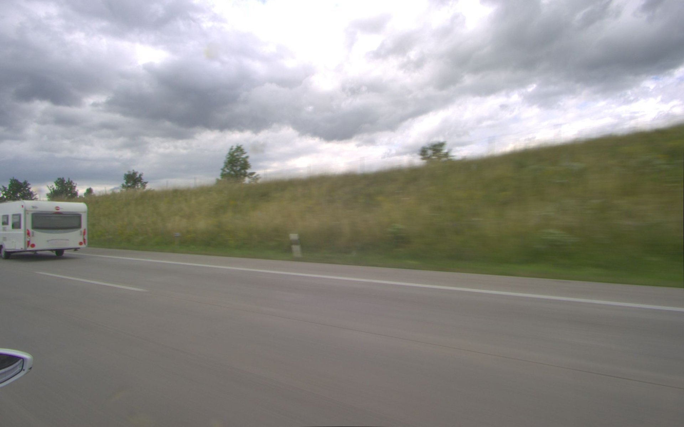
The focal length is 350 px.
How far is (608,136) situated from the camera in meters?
20.9

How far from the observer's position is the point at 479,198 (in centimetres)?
1803

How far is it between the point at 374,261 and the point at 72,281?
919 centimetres

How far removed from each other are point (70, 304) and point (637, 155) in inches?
931

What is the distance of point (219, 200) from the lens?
30.9 metres

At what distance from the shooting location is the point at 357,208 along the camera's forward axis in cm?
1974

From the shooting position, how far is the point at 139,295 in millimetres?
7382

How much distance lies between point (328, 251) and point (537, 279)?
9927 millimetres

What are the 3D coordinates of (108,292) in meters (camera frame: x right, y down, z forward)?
(-5.14, 1.54, 7.68)

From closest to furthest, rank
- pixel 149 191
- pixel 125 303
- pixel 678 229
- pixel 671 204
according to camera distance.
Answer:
pixel 125 303 → pixel 678 229 → pixel 671 204 → pixel 149 191

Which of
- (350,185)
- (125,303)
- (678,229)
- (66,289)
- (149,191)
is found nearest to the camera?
(125,303)

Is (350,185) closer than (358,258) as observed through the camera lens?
No

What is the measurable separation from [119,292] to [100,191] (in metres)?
51.2

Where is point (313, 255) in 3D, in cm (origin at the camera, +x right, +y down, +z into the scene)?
(-139, 165, 1700)

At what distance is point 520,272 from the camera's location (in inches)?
402

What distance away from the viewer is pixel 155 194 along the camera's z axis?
40.4 meters

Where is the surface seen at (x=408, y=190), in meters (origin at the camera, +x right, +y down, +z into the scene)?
(4.03, -1.72, 21.19)

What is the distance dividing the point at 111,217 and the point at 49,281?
32175mm

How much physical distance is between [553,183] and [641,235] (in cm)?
584

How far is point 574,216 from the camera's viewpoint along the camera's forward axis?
13.8 m

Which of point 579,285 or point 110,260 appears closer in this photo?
point 579,285

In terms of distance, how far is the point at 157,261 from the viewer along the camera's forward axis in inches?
548
